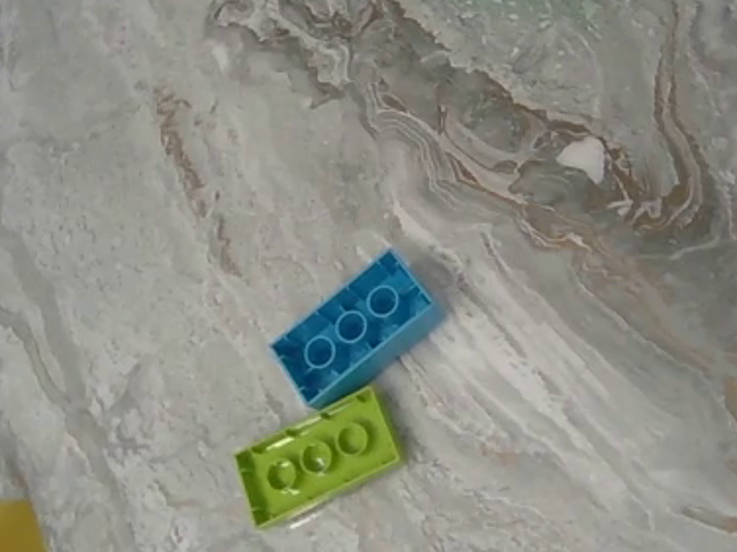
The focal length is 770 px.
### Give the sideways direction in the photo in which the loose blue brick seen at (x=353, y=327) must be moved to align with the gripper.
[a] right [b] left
a

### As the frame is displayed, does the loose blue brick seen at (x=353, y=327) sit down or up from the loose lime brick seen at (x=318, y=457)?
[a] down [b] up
b

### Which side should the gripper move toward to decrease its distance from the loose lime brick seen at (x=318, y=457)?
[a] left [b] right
a

